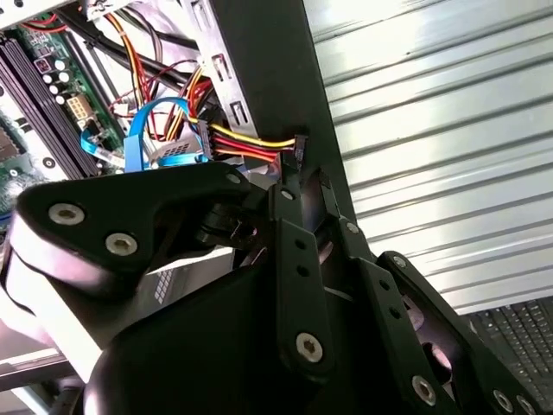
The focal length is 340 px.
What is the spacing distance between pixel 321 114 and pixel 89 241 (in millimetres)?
122

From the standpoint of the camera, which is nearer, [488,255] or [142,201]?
[142,201]

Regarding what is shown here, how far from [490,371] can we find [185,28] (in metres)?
0.314

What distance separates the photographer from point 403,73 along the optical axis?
318 millimetres

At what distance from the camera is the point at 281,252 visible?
87 mm

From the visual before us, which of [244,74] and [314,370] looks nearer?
[314,370]

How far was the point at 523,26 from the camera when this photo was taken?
11.70 inches

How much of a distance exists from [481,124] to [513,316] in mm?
348

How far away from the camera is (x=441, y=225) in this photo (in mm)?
411

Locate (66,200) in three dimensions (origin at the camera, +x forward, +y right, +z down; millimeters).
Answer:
(72, -45, -1)

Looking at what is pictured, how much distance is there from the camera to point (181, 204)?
92 millimetres

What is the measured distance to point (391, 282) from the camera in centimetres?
9.8

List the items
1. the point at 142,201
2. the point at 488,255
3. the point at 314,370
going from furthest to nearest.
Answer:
the point at 488,255 → the point at 142,201 → the point at 314,370

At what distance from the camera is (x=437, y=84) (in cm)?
32.3

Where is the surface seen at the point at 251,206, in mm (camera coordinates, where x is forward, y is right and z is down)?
(111, -8, 0)

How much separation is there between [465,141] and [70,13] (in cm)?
36.4

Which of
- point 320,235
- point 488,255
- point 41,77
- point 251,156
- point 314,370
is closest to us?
point 314,370

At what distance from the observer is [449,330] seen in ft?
0.318

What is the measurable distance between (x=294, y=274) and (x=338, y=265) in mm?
33

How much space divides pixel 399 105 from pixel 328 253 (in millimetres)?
264

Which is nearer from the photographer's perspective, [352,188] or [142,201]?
[142,201]

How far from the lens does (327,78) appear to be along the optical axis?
320 millimetres

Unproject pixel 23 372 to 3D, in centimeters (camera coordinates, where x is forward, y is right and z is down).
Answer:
(26.2, -19.5, 12.9)
